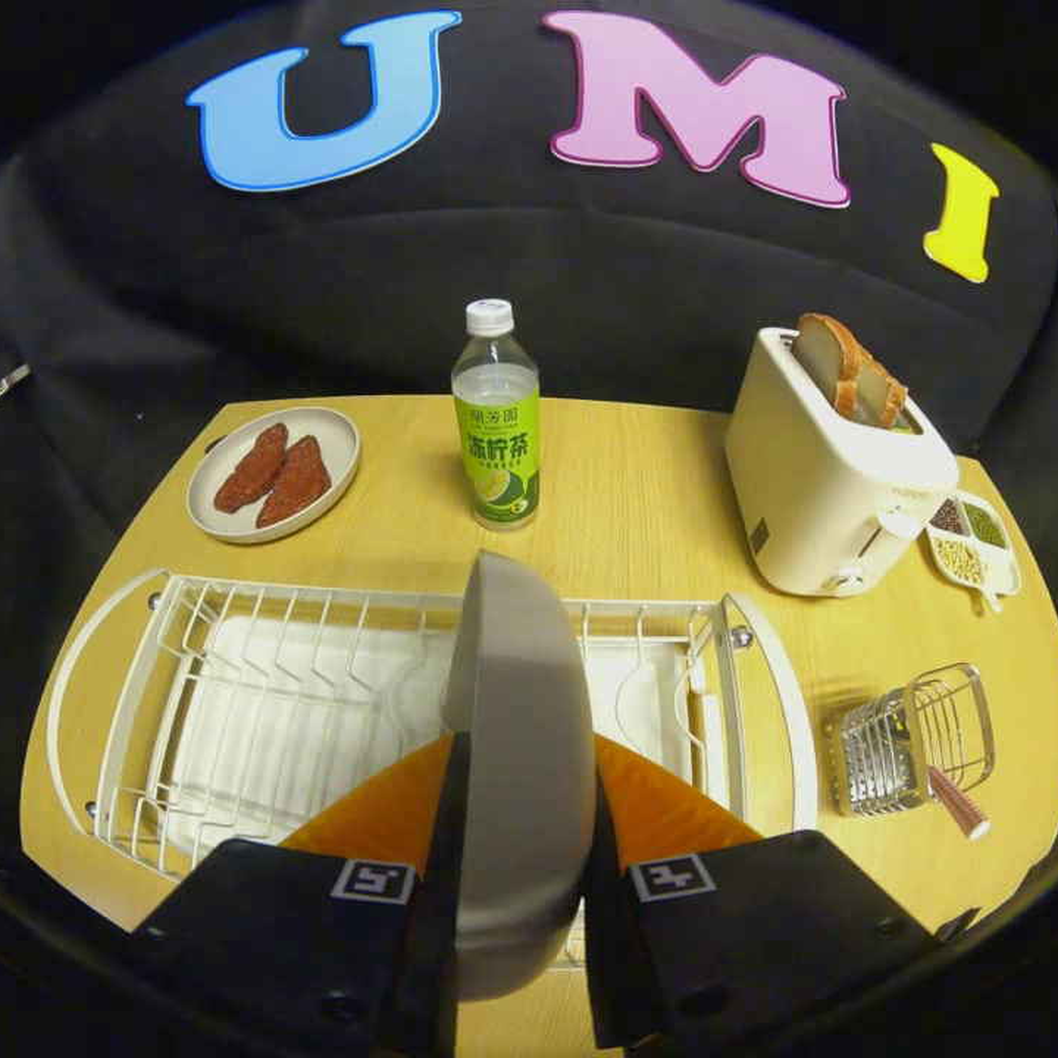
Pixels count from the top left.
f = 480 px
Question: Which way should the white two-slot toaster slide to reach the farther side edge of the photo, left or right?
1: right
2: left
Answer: 2

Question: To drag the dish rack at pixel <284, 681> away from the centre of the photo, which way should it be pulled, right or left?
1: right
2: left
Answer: 2

